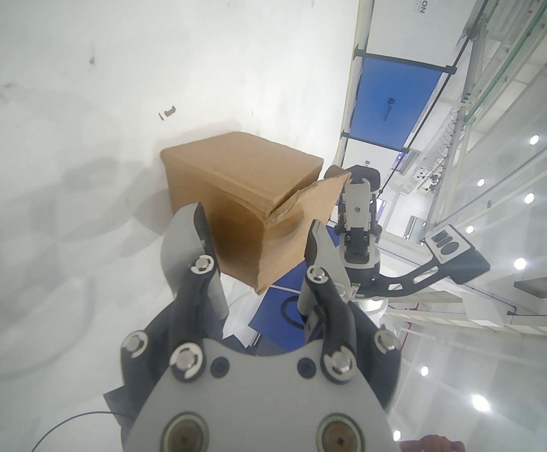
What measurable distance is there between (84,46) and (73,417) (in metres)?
0.237

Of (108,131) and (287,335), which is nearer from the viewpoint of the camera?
(108,131)

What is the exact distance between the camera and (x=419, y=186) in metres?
6.172

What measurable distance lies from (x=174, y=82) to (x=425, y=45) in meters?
3.309

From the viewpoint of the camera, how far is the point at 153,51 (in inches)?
3.74

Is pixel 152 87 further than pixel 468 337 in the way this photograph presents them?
No

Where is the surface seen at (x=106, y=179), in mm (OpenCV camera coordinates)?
(-82, -24, 102)

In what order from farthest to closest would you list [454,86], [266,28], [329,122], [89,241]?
[454,86] > [329,122] > [266,28] > [89,241]

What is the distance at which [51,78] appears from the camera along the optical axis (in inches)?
2.65

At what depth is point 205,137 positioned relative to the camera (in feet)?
0.494

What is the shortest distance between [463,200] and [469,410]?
201.80 inches

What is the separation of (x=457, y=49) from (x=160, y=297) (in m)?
3.427

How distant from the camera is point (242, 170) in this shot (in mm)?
115

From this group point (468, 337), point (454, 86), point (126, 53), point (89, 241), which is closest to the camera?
point (126, 53)

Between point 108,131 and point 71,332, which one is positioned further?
point 71,332

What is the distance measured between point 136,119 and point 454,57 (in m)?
3.409

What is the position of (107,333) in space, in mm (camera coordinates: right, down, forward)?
(-114, 77, 141)

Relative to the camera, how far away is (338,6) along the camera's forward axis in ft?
0.820

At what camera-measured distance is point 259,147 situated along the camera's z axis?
0.148m

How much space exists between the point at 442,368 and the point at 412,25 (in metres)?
7.204

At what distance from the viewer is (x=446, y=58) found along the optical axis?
204.9 cm

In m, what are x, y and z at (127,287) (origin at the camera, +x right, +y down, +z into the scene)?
(-0.099, 0.044, 0.142)

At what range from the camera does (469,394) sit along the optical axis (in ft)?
12.859
